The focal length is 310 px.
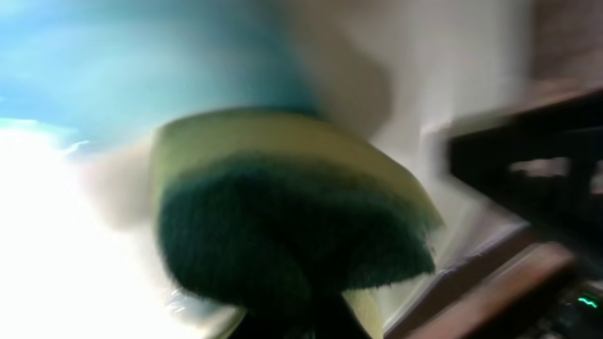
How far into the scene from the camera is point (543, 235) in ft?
0.300

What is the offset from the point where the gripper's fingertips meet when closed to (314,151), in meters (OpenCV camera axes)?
(0.005, -0.040, -0.003)

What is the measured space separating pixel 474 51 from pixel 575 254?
7.3 centimetres

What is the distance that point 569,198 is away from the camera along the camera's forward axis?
3.59 inches

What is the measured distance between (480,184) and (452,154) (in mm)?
13

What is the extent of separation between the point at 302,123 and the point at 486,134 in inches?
2.22

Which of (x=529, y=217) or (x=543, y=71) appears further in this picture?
(x=543, y=71)

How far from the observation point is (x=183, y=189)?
8.3 cm

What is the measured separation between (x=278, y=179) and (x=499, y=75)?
0.339 ft

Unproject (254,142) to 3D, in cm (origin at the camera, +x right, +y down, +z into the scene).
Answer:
(-1.3, -0.8, 8.6)

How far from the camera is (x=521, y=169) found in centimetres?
10.1

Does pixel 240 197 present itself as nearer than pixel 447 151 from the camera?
Yes

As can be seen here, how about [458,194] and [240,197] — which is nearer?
[240,197]

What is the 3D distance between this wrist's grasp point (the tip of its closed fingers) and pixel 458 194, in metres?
0.103

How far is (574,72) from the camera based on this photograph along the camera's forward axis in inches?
5.86

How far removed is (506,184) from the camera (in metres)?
0.098

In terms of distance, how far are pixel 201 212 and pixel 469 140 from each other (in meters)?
0.085

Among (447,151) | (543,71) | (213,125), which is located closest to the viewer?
(213,125)

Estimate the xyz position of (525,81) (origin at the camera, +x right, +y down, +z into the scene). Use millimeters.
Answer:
(99, -40, 134)

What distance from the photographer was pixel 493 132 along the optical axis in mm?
92

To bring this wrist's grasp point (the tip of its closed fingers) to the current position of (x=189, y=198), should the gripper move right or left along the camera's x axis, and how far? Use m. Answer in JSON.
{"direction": "left", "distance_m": 0.030}

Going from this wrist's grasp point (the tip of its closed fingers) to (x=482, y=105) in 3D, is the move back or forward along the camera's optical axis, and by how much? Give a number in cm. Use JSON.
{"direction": "forward", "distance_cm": 3.4}

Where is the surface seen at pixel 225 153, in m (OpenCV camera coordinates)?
(-0.021, -0.005, 0.083)

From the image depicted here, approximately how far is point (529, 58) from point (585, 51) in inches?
1.71

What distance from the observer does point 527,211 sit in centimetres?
9.3

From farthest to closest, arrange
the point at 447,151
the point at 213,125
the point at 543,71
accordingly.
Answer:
the point at 543,71 > the point at 447,151 > the point at 213,125

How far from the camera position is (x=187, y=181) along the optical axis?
0.272 ft
